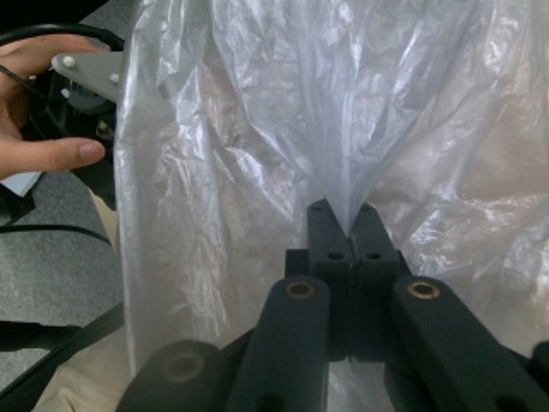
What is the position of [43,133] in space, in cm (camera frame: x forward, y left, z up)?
(26.1, 15.4, 4.9)

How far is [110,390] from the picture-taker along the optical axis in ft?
1.44

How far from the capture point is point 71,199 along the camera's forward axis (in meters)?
1.35

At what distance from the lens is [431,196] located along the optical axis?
0.16 meters

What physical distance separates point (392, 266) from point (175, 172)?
0.12 metres

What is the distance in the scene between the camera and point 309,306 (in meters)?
0.07

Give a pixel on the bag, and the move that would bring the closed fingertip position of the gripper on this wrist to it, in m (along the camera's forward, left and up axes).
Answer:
[422,146], offset (0.047, -0.047, 0.034)

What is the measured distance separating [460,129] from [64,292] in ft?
4.54

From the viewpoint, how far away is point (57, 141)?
0.25m

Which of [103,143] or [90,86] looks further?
[103,143]

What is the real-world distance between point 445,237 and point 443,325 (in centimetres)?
10.7

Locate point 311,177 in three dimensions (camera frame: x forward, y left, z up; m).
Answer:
(0.161, -0.016, 0.012)

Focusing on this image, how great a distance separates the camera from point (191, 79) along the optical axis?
0.18m

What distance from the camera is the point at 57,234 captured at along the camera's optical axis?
132.8cm

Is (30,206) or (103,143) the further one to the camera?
(30,206)

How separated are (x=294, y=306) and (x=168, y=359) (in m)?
0.02

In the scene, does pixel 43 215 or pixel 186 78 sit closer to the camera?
pixel 186 78

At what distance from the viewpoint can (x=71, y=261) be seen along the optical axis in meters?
1.29
